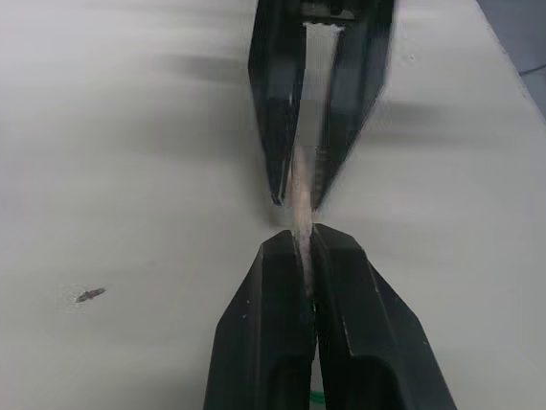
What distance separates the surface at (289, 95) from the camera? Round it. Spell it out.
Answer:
Eleven centimetres
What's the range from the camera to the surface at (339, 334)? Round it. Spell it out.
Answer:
Six centimetres
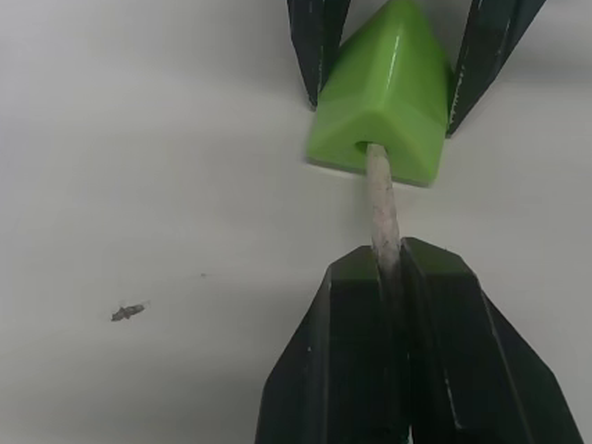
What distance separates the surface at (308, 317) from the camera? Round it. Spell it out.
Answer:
Eight centimetres
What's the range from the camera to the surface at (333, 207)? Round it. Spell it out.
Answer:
Thirteen centimetres
